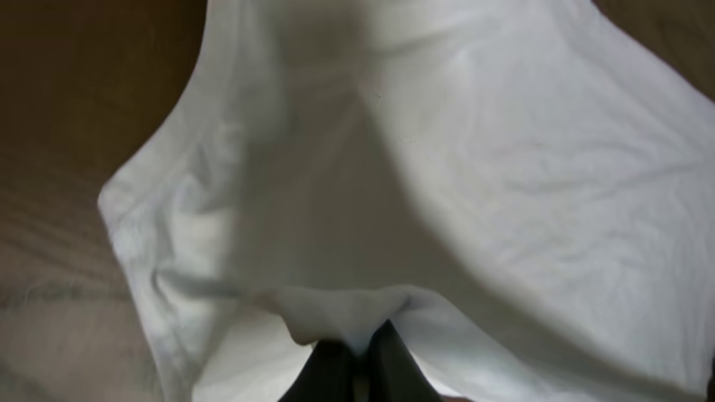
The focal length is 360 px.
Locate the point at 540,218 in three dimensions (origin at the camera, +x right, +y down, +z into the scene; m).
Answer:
(0.159, 0.015, 0.319)

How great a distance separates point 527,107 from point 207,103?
25.6cm

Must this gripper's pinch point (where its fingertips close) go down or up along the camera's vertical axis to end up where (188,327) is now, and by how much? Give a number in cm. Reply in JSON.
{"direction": "down", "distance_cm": 3.9}

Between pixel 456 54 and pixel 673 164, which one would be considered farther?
pixel 673 164

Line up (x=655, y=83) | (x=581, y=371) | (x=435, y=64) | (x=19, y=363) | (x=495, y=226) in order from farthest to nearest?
(x=655, y=83)
(x=581, y=371)
(x=495, y=226)
(x=435, y=64)
(x=19, y=363)

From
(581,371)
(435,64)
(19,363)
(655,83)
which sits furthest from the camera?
(655,83)

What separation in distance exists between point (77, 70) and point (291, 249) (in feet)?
0.486

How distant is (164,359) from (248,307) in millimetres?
52

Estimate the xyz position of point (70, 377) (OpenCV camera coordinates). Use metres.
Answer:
(-0.150, 0.092, 0.186)

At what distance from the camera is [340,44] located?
0.241m

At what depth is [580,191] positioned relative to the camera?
1.118 feet

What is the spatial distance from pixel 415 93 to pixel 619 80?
0.246 metres

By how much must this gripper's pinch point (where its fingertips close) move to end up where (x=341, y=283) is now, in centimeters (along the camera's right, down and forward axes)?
(-1.2, 2.2, 15.2)

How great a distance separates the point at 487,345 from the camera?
0.983ft

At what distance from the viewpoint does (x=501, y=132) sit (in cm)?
29.9

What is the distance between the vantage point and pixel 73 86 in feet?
0.602

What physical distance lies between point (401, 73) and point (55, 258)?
0.234 meters

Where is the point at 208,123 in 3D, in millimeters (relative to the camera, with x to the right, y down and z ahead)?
(-87, -45, 208)

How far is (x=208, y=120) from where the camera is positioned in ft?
0.683

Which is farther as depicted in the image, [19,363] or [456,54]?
[456,54]

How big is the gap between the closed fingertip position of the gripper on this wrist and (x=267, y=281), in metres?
0.143

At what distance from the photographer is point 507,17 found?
0.301 metres

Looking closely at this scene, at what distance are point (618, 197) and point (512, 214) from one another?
0.147m

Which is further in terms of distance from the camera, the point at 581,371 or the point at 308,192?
the point at 581,371

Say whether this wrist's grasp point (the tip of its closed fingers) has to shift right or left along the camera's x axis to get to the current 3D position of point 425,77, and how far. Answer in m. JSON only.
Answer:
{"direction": "right", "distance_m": 0.049}

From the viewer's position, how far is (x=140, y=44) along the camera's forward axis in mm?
195

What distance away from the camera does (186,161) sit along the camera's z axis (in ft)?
0.672
